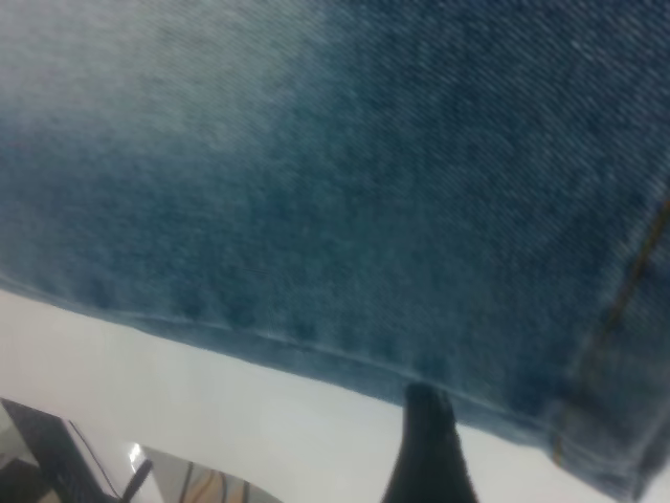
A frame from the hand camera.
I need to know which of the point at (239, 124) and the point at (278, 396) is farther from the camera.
point at (278, 396)
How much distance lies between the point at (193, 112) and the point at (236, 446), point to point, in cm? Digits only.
11.3
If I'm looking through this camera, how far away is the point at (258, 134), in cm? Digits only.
12.2
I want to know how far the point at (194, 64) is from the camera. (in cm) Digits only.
12.0
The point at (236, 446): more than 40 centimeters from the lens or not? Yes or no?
No.
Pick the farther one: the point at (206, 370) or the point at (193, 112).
point at (206, 370)
